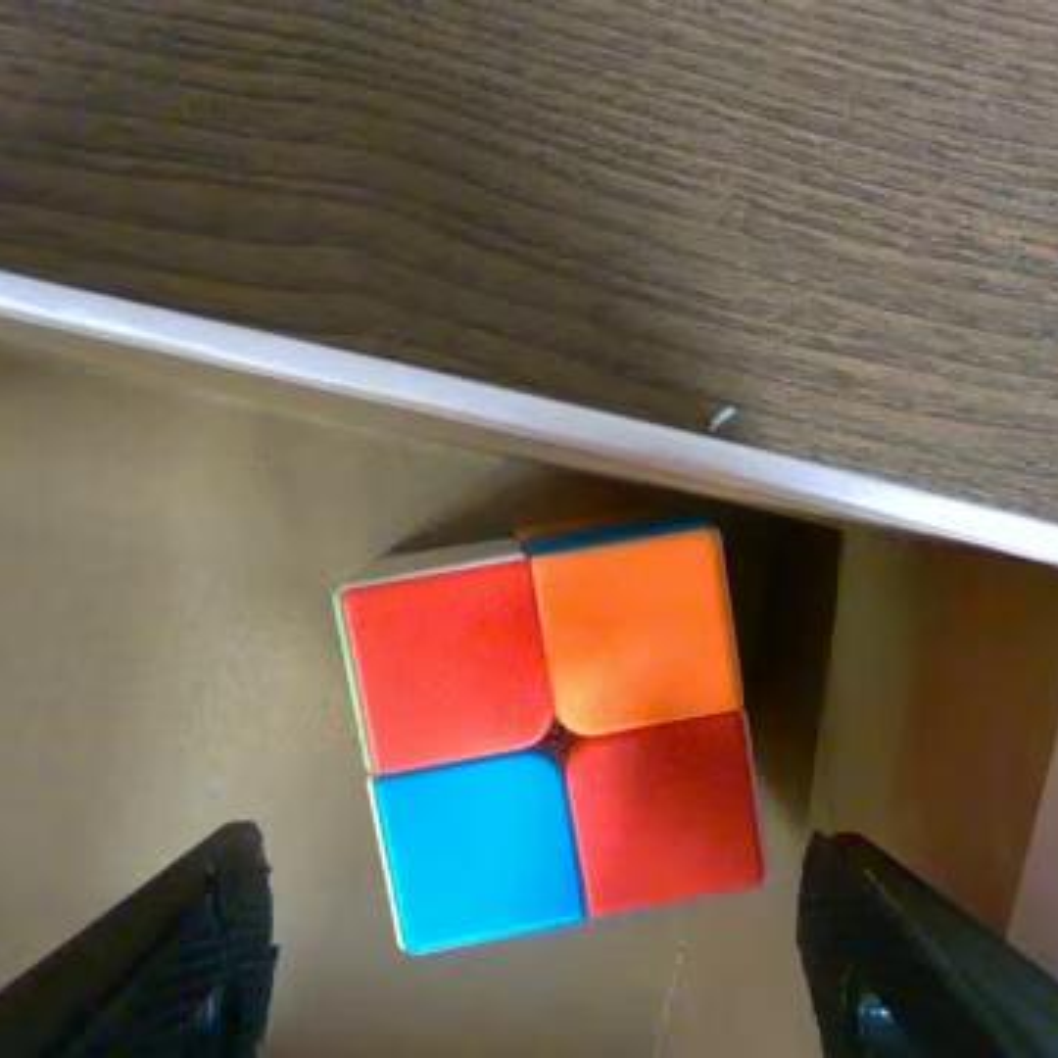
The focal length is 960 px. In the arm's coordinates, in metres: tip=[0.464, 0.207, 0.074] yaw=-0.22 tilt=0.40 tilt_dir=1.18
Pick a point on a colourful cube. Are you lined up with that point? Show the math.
Colourful cube: pixel (448, 674)
Where the gripper would land: (530, 788)
Gap right in the picture ≈ -0.010 m
Gap up in the picture ≈ 0.014 m
Picture right, in the arm's axes = (cos(yaw), sin(yaw)) = (cos(-0.22), sin(-0.22)) = (0.976, -0.218)
Picture up, in the arm's axes = (-sin(yaw), cos(yaw)) = (0.218, 0.976)
Move = gap right * picture right + gap up * picture up = -0.010 * (0.976, -0.218) + 0.014 * (0.218, 0.976) = (-0.007, 0.016) m
Goal = tip + move = (0.464, 0.207) + (-0.007, 0.016) = (0.457, 0.223) m
Distance to move = sqrt((-0.007)^2 + 0.016^2) = 0.017 m
Lined up (within 0.02 m)? 0.017 < 0.02, so yes
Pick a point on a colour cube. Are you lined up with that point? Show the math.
Colour cube: pixel (539, 648)
Where the gripper would land: (530, 788)
Gap right in the picture ≈ 0.001 m
Gap up in the picture ≈ 0.018 m
Picture right, in the arm's axes = (cos(yaw), sin(yaw)) = (cos(-0.22), sin(-0.22)) = (0.976, -0.218)
Picture up, in the arm's axes = (-sin(yaw), cos(yaw)) = (0.218, 0.976)
Move = gap right * picture right + gap up * picture up = 0.001 * (0.976, -0.218) + 0.018 * (0.218, 0.976) = (0.005, 0.017) m
Goal = tip + move = (0.464, 0.207) + (0.005, 0.017) = (0.469, 0.224) m
Distance to move = sqrt(0.005^2 + 0.017^2) = 0.018 m
Lined up (within 0.02 m)? 0.018 < 0.02, so yes
